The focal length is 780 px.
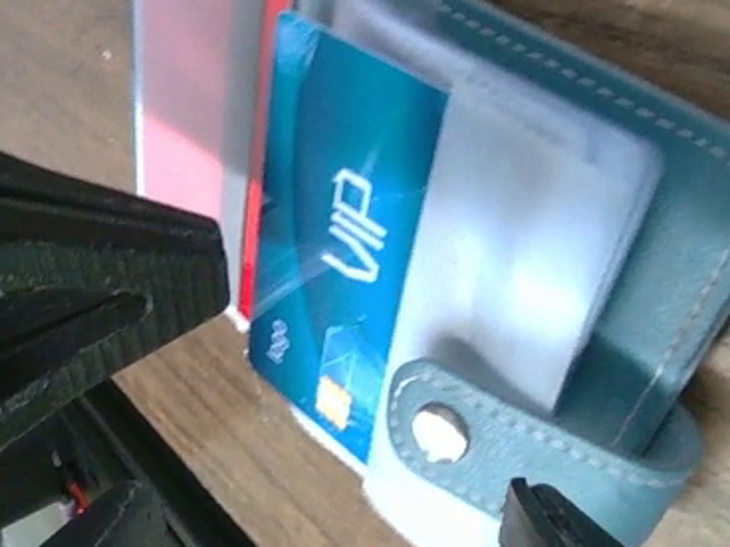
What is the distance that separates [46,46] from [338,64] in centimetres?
18.6

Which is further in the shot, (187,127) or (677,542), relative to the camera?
(187,127)

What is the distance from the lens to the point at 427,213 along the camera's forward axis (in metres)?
0.12

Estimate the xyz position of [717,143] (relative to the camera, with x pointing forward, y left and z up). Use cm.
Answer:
(9.5, -4.3, 1.6)

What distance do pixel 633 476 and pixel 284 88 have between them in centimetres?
8.1

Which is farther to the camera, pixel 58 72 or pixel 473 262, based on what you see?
pixel 58 72

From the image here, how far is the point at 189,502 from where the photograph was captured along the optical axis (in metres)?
0.33

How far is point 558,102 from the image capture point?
102 mm

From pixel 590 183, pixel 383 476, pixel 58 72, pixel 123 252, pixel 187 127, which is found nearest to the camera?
pixel 590 183

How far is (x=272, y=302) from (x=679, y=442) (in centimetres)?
8.3

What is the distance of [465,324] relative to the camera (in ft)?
0.40

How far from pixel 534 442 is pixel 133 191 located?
17.5cm

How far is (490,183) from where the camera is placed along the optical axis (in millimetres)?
109

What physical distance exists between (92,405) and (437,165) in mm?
312

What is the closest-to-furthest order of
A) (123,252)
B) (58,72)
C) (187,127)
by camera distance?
(123,252) < (187,127) < (58,72)

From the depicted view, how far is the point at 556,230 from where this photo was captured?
10.5 cm

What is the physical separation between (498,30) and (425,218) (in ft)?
0.10

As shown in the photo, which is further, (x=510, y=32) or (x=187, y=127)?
(x=187, y=127)

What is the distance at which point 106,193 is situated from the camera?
0.430ft

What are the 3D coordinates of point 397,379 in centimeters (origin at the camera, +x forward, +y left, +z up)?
(12.7, -0.5, -1.7)

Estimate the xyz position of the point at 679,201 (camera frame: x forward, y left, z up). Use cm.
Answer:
(10.0, -4.0, 0.9)

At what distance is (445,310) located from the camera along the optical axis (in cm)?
12.4

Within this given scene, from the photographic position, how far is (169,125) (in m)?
0.18
